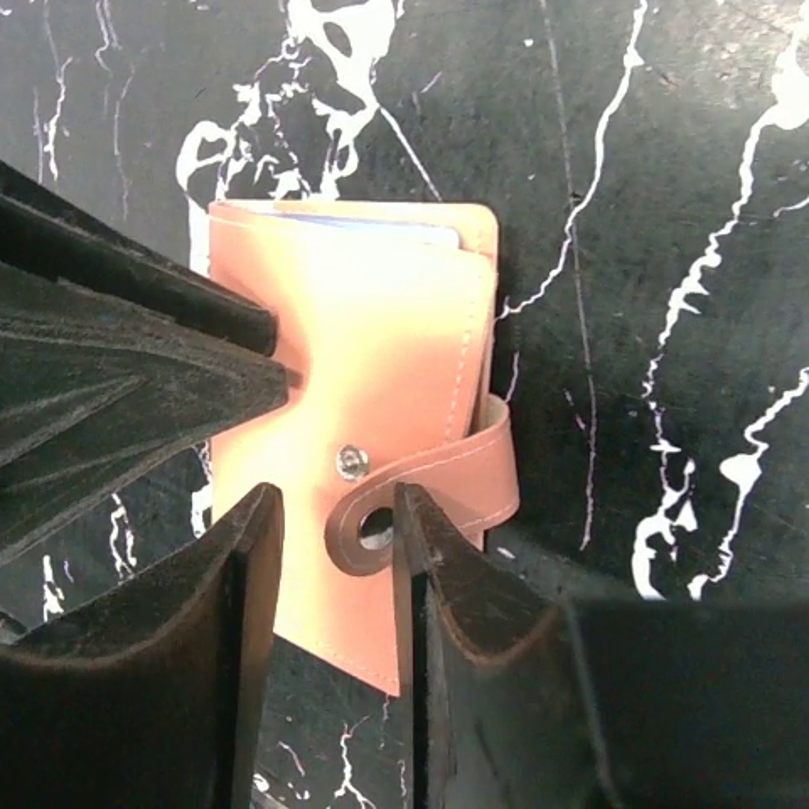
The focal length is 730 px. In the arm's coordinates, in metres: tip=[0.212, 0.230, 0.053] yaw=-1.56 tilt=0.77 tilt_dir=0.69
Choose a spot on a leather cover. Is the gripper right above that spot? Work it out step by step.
Leather cover: pixel (378, 299)
Where the gripper would land: (341, 493)
Offset right in the picture ≈ -0.004 m
Offset up in the picture ≈ 0.038 m
Picture right, in the arm's axes = (cos(yaw), sin(yaw)) = (cos(-1.56), sin(-1.56)) = (0.011, -1.000)
Picture up, in the arm's axes = (-sin(yaw), cos(yaw)) = (1.000, 0.011)
Move = offset right × picture right + offset up × picture up = -0.004 × (0.011, -1.000) + 0.038 × (1.000, 0.011) = (0.038, 0.004) m
Goal = tip + move = (0.212, 0.230) + (0.038, 0.004) = (0.250, 0.234) m
Length of the move = √(0.038² + 0.004²) = 0.038 m
Lined up (within 0.02 m)? 0.038 ≥ 0.02, so no
